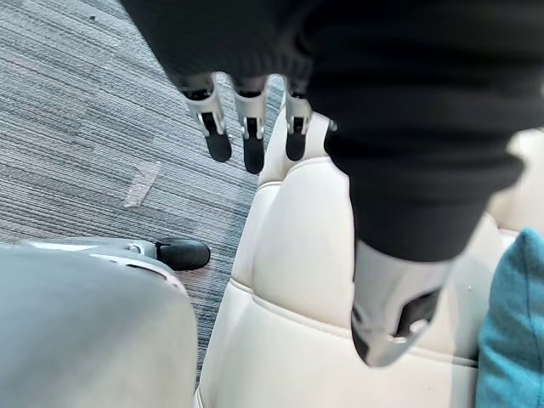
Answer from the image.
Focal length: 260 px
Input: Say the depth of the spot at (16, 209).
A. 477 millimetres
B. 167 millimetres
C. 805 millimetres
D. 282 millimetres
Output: A
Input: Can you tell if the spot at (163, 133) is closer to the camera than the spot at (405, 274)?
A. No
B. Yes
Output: A
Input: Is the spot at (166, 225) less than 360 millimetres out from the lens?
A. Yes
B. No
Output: B
